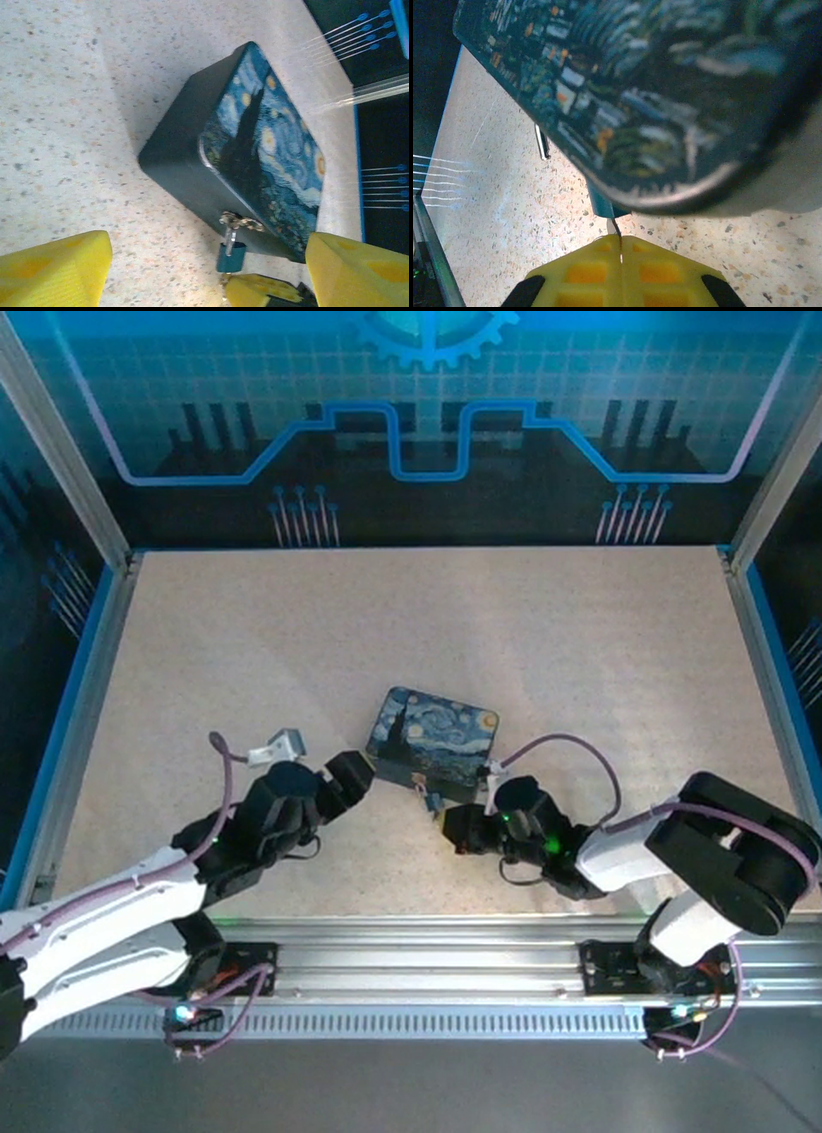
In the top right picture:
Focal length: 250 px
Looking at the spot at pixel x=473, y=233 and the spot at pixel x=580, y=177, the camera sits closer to the spot at pixel x=580, y=177.
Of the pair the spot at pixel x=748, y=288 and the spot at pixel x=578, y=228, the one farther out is the spot at pixel x=578, y=228.
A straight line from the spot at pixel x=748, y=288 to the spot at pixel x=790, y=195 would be three centimetres long.
